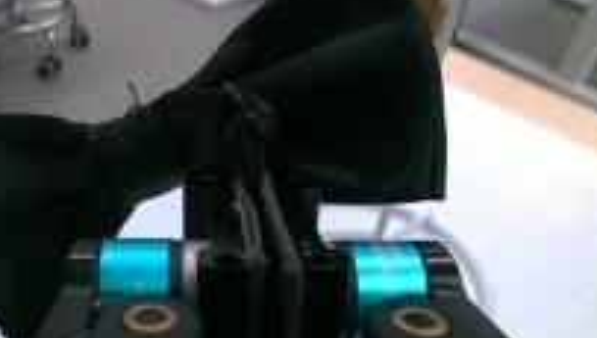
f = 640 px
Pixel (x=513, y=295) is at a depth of 40.7 cm.
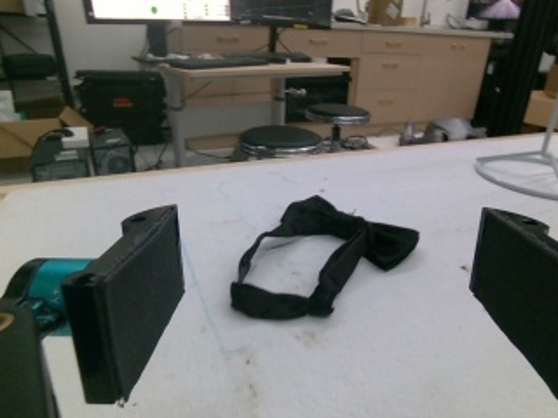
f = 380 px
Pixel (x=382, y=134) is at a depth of 310.5 cm.
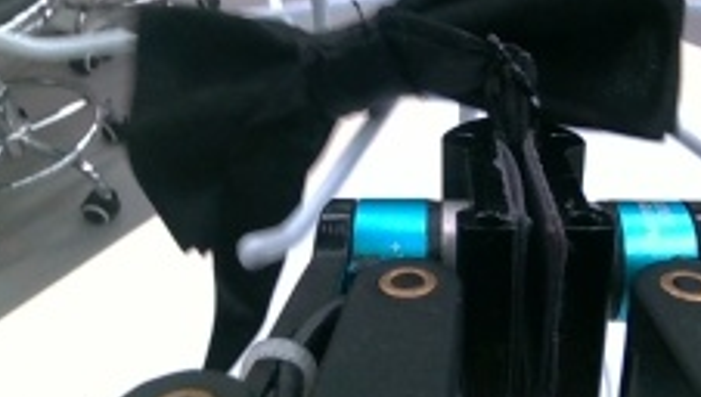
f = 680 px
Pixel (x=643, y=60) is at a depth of 10.4 cm.
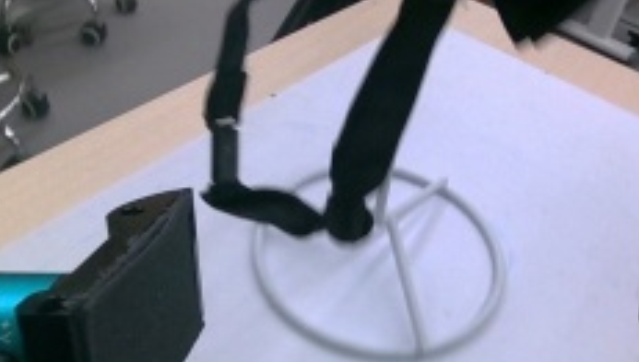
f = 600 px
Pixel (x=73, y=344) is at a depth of 6.6 cm.
